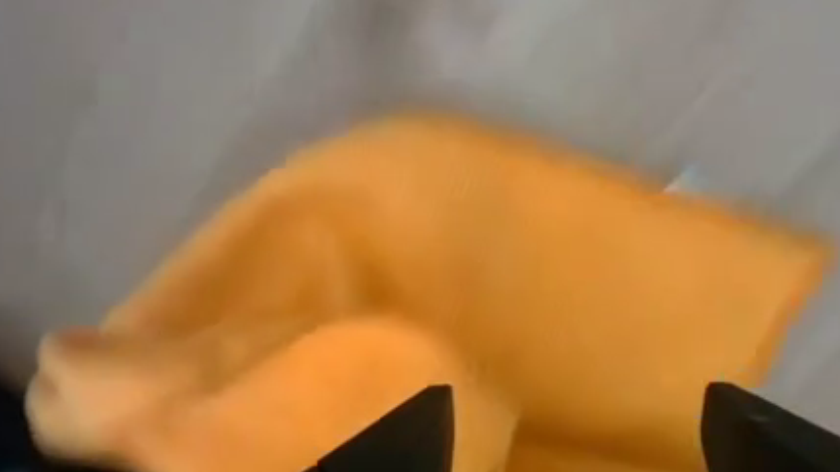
**Question:** fingertip offset to the orange microfibre towel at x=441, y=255 in gripper frame? [cm]
**Answer:** To touch the orange microfibre towel, the robot must shift its gripper 3.1 centimetres left, 0.6 centimetres up and 8.6 centimetres forward.

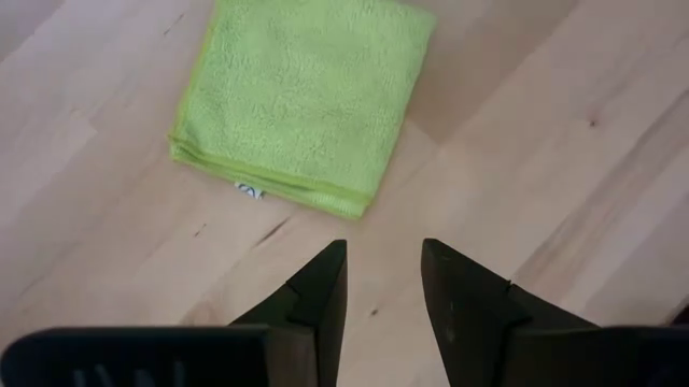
**Question:** fingertip offset to the green towel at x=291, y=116 in gripper frame? [cm]
**Answer:** To touch the green towel, the robot must shift its gripper 4.9 centimetres left, 2.5 centimetres up and 14.8 centimetres forward.

